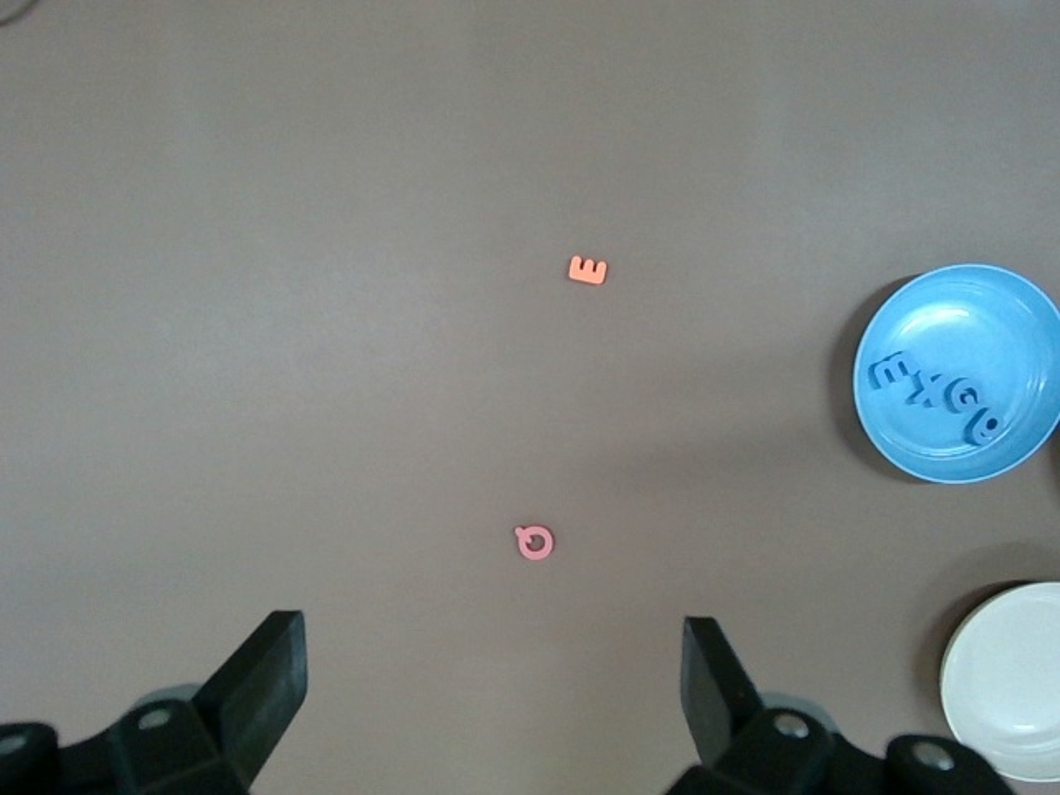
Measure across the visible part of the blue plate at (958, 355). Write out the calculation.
Physical size ≈ 19.8 cm
Opposite edges: (956, 265), (956, 482)
Size in the image = 482 − 265 = 217 px
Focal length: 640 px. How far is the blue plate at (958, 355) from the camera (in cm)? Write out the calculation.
Depth = focal length × physical size / size in the image = 640 × 19.8 / 217 = 58.4 cm
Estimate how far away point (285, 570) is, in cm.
62.0
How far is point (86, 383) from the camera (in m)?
0.600
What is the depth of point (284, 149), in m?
0.579
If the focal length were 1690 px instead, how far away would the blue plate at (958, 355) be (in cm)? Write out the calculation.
Depth = focal length × physical size / size in the image = 1690 × 19.8 / 217 = 154.2 cm
